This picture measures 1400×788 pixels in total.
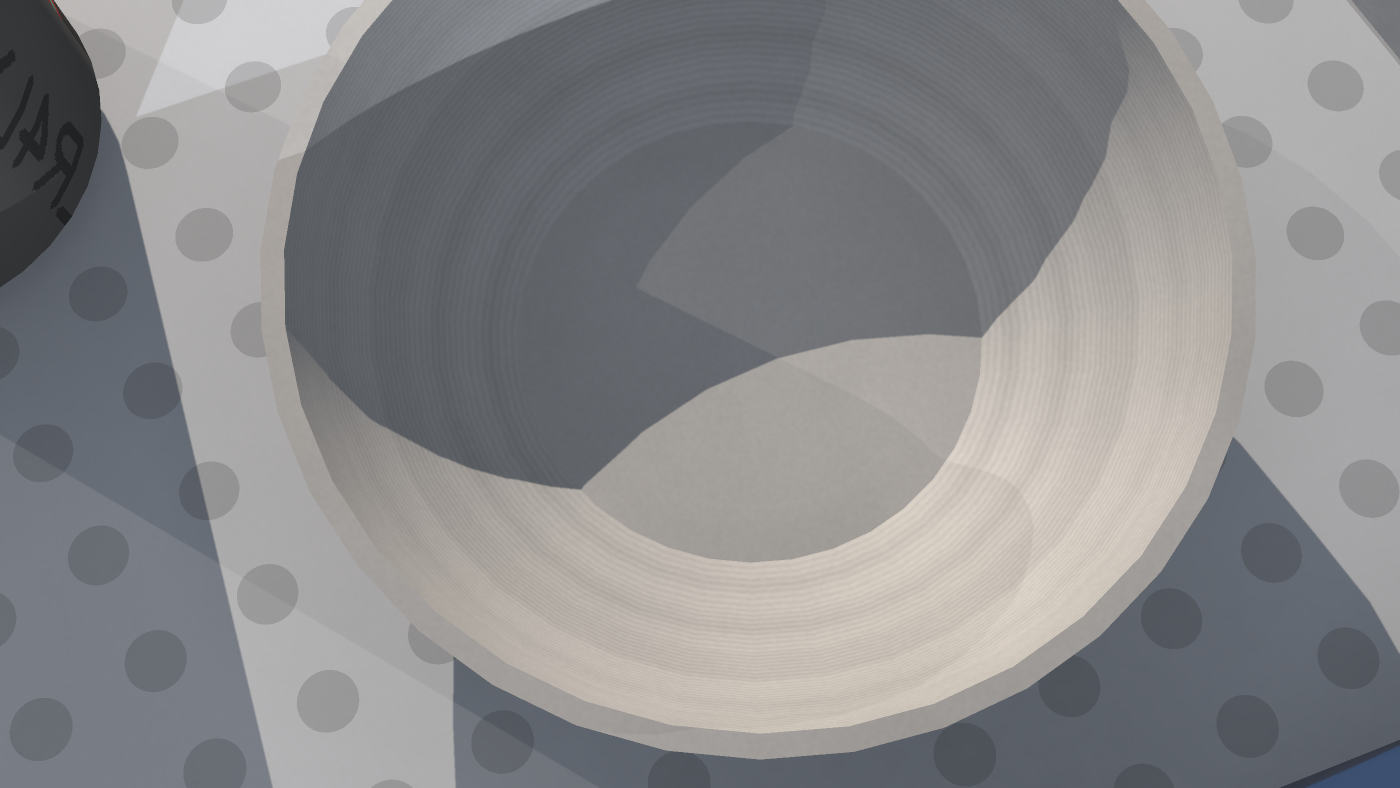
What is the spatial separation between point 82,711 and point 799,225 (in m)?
0.123

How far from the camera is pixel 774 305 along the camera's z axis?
25.6cm

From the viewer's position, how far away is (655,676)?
222mm

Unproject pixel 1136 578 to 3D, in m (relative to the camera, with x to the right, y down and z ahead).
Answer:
(0.053, 0.022, 0.211)

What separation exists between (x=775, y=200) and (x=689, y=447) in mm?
40

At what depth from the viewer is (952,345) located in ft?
0.835

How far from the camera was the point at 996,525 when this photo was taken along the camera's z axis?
0.781 feet

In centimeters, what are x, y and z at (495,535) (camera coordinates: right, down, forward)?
(-2.7, 1.9, 23.5)

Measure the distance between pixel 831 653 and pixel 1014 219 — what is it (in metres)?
0.070

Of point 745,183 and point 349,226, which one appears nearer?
point 349,226

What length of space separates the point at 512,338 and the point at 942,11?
0.255 feet

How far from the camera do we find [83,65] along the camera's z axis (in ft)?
0.843

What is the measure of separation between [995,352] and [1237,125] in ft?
0.183

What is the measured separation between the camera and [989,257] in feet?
0.840

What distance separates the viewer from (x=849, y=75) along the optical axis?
0.260 metres

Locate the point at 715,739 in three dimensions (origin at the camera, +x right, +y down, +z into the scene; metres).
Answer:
(0.002, 0.041, 0.206)

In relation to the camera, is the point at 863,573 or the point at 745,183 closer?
the point at 863,573

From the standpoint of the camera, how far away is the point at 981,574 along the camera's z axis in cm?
23.3

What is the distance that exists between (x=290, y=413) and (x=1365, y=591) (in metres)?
0.151

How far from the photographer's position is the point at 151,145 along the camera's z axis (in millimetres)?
267
